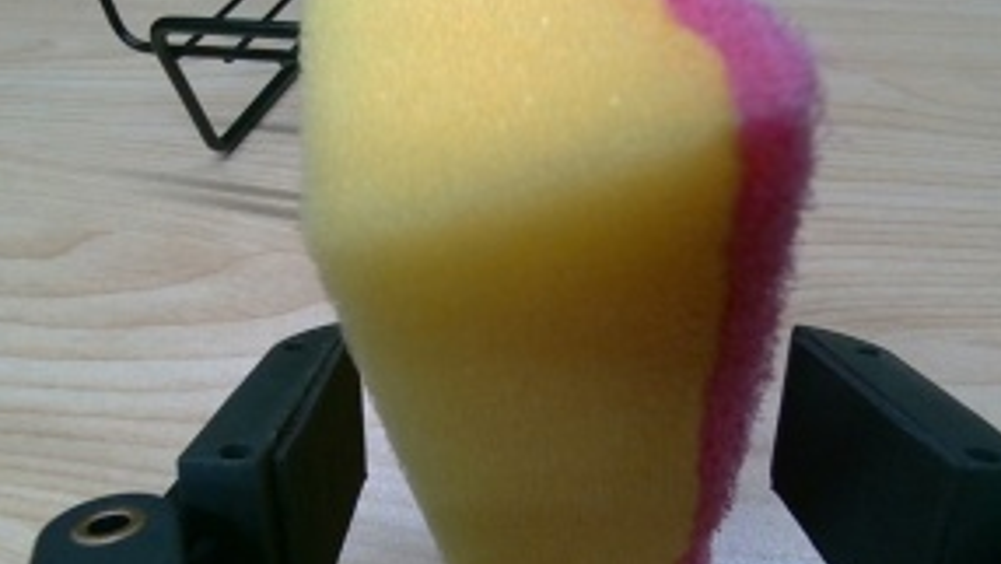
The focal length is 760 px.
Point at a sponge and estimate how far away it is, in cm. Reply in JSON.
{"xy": [551, 204], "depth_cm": 4.5}
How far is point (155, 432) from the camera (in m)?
0.17
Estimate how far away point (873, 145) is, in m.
0.20
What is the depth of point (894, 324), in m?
0.16
